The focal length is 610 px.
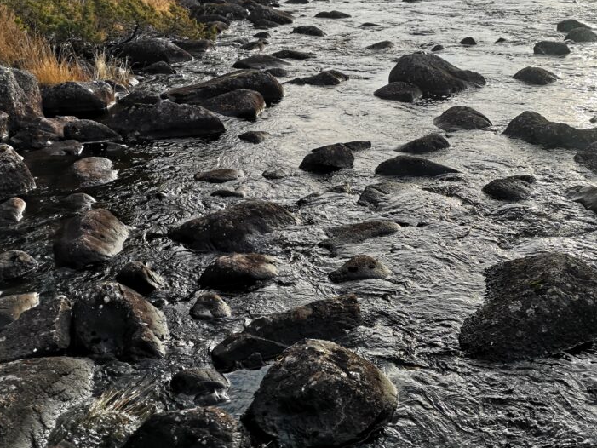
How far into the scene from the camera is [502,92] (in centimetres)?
1395

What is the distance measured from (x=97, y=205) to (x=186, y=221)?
4.63 feet

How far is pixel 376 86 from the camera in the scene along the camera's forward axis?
14.7m

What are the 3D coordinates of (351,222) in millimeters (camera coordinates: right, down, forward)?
(655, -17, 7539)

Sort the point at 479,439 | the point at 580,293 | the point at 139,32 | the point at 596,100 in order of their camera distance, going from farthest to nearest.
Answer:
the point at 139,32 > the point at 596,100 > the point at 580,293 > the point at 479,439

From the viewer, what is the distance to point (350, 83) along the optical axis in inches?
595

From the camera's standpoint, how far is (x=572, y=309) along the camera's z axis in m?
5.11

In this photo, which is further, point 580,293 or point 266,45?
point 266,45

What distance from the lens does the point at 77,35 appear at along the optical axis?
53.1 ft

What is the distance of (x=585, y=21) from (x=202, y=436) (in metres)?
26.3

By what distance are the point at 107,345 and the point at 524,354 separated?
3.34m

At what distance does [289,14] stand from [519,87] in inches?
647

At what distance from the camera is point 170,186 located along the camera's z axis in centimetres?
887

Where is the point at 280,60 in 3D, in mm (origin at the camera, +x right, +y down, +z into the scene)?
(-497, -4623, 17332)

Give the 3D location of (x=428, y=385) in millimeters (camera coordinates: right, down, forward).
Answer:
(984, 1216, 4601)

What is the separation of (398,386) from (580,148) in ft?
23.4

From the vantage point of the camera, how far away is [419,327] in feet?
17.6

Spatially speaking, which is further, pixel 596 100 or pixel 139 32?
pixel 139 32

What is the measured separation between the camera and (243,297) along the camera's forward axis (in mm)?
5892

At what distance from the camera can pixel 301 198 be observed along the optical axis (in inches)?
327

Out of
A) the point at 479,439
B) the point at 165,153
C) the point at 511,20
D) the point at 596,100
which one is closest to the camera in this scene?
the point at 479,439

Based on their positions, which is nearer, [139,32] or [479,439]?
[479,439]

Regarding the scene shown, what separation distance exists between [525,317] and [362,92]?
9.93 m
